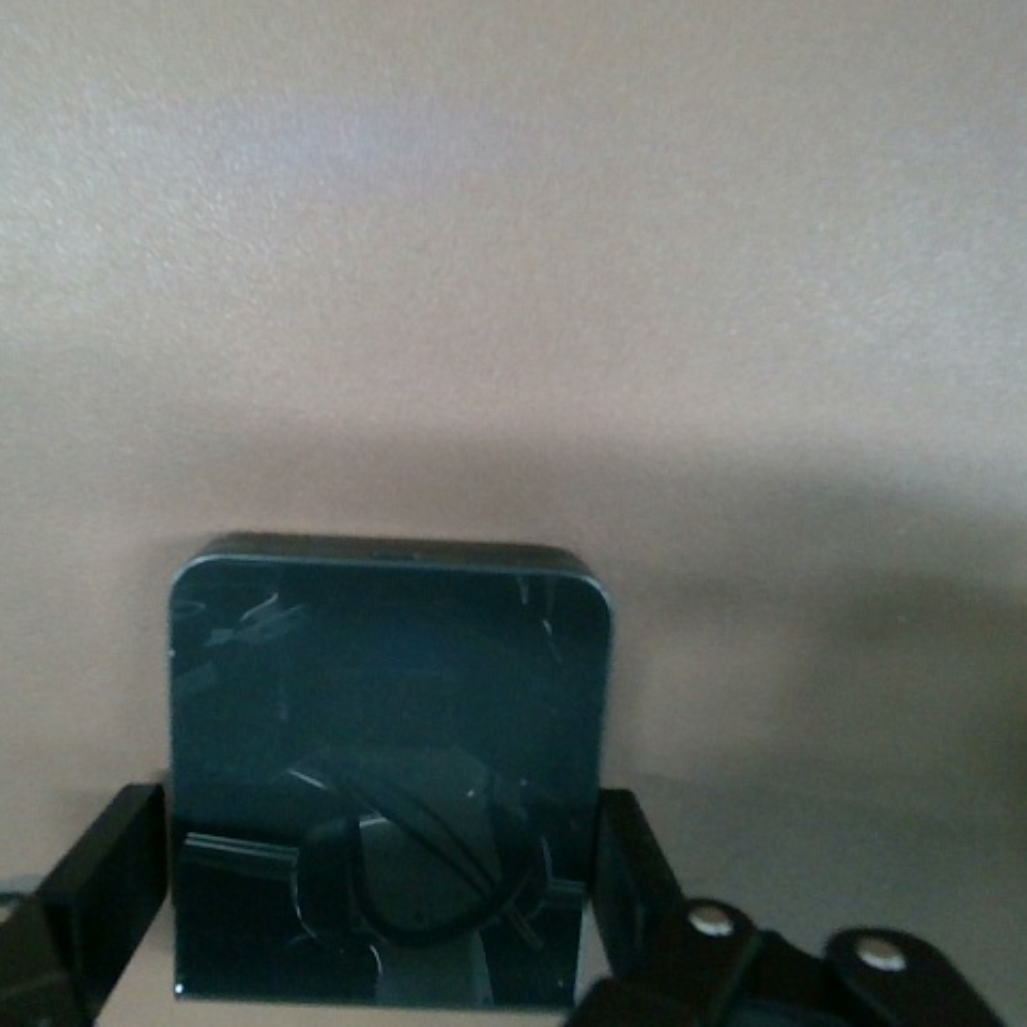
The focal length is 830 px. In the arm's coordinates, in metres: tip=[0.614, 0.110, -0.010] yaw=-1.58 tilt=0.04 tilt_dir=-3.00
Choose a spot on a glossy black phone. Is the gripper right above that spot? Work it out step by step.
Glossy black phone: pixel (388, 773)
Spot straight below the gripper: (385, 818)
Gap right in the image ≈ 0.003 m
Gap up in the image ≈ 0.022 m
Image right, in the arm's axes = (cos(yaw), sin(yaw)) = (cos(-1.58), sin(-1.58)) = (-0.009, -1.000)
Image up, in the arm's axes = (-sin(yaw), cos(yaw)) = (1.000, -0.009)
Move = gap right · image right + gap up · image up = 0.003 · (-0.009, -1.000) + 0.022 · (1.000, -0.009) = (0.022, -0.003) m
Target = tip + move = (0.614, 0.110) + (0.022, -0.003) = (0.636, 0.107) m
Length of the move = √(0.022² + (-0.003)²) = 0.022 m
Lined up (within 0.02 m)? 0.022 ≥ 0.02, so no
